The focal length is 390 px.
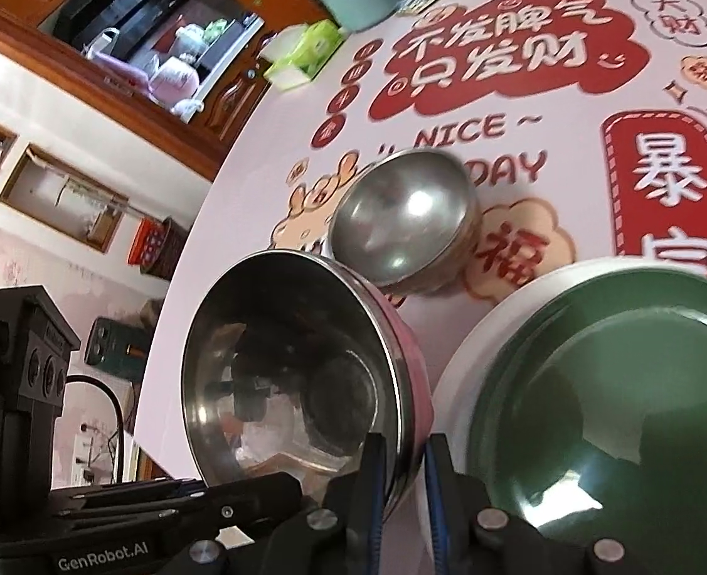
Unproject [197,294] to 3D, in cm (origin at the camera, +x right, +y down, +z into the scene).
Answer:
(-22.6, 0.4, 52.4)

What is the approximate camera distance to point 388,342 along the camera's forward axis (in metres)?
0.123

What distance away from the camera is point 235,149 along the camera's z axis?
692 mm

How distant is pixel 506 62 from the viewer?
0.336m

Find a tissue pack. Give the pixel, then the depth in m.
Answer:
(302,54), 0.587 m

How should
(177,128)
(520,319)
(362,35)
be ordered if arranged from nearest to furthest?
(520,319) → (362,35) → (177,128)

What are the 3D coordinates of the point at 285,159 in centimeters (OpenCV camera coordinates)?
(-10.0, -18.4, 52.2)

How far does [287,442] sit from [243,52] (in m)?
1.844

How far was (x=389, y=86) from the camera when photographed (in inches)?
17.46

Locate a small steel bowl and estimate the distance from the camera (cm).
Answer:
(402,220), 27.4 cm

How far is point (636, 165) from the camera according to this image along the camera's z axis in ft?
0.683

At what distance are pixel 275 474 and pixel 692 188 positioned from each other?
30.2 centimetres

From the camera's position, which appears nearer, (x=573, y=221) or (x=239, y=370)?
(x=239, y=370)

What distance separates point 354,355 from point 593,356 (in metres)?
0.120

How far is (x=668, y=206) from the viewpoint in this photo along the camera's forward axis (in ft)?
0.603

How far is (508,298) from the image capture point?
0.699 ft

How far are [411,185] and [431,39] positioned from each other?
0.330m

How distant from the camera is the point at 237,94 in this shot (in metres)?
1.489

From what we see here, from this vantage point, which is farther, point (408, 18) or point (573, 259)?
point (408, 18)
